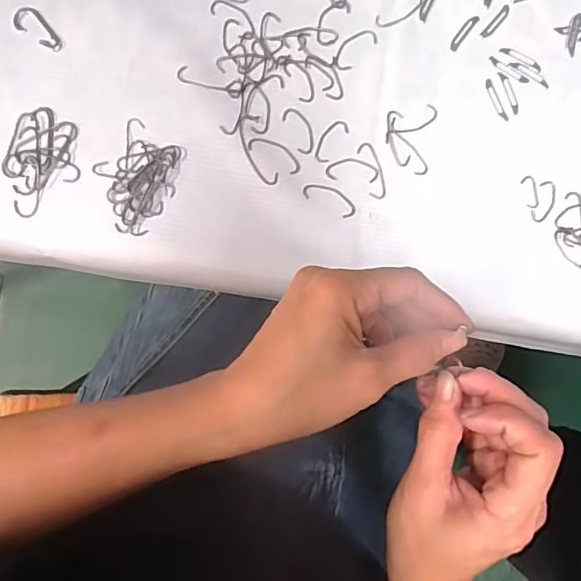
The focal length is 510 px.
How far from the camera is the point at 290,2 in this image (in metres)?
0.358

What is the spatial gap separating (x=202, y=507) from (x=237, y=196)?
0.677ft

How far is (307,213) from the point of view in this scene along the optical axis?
1.165 feet

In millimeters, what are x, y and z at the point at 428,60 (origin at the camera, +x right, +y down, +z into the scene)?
(103, -171, 361)

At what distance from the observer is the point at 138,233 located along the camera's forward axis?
0.350 metres

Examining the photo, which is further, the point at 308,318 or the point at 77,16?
the point at 77,16

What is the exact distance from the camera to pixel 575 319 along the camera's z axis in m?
0.366

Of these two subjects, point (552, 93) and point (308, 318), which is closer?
point (308, 318)

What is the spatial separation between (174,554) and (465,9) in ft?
1.409

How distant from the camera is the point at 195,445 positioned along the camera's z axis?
234mm

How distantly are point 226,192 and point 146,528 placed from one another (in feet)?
0.725

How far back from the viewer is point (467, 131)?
36.2 centimetres

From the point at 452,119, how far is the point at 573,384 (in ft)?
3.528

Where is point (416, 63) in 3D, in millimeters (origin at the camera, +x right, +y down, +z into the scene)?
(94, -169, 361)

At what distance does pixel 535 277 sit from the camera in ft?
1.196

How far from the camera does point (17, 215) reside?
34.8 centimetres

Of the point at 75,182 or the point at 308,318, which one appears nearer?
the point at 308,318

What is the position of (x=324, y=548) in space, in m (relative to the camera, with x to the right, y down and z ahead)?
(0.024, 0.170, 0.353)

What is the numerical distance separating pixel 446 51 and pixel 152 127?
22.2 cm

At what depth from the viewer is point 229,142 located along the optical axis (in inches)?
13.95

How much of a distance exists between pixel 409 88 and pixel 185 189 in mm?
178
